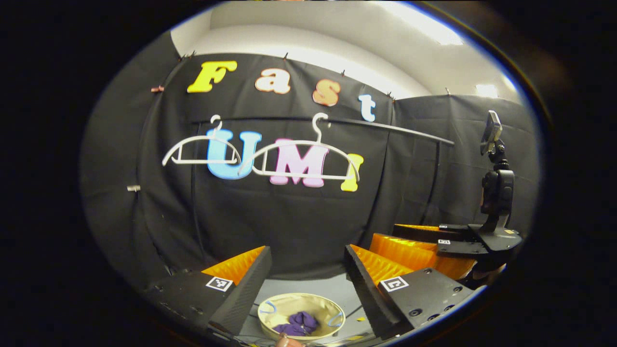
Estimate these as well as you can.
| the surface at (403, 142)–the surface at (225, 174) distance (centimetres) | 119.4 |
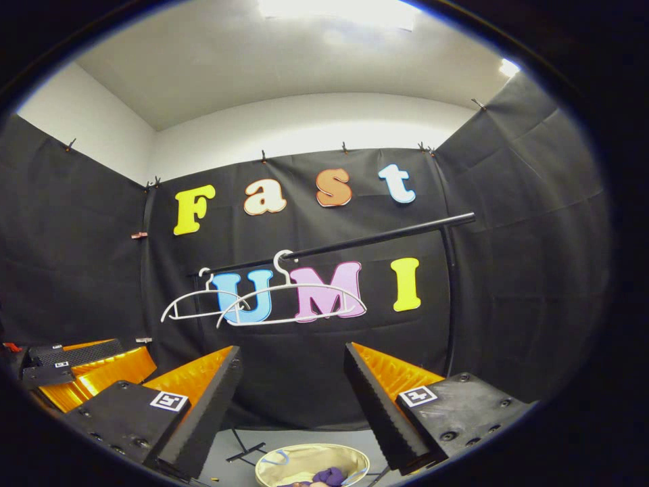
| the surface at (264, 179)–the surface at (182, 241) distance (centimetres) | 60.0 |
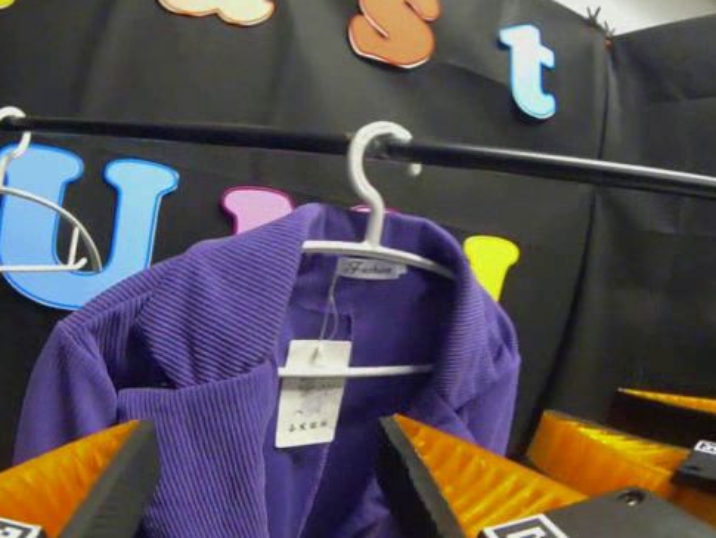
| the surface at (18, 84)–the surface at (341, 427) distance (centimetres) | 79.7 |
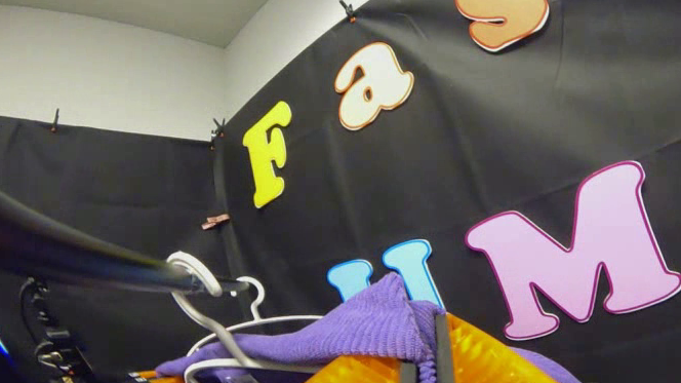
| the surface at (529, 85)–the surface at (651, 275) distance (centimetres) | 45.1 |
